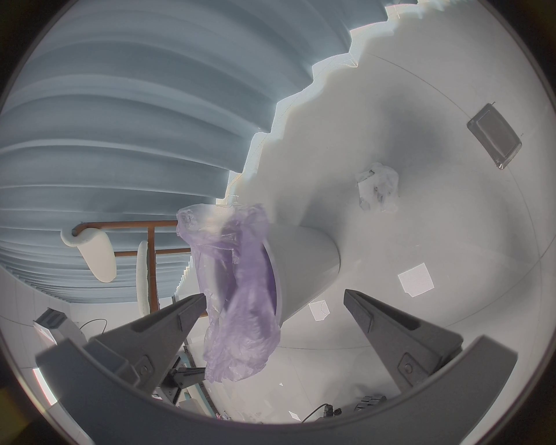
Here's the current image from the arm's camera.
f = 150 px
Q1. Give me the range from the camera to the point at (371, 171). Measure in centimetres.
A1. 24.4 centimetres

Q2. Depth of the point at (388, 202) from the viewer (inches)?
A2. 10.1 inches

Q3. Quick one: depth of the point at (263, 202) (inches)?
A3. 22.1 inches

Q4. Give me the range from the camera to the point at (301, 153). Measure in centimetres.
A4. 43.8 centimetres

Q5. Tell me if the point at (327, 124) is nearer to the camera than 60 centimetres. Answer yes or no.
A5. Yes

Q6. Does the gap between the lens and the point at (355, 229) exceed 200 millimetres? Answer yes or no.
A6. Yes

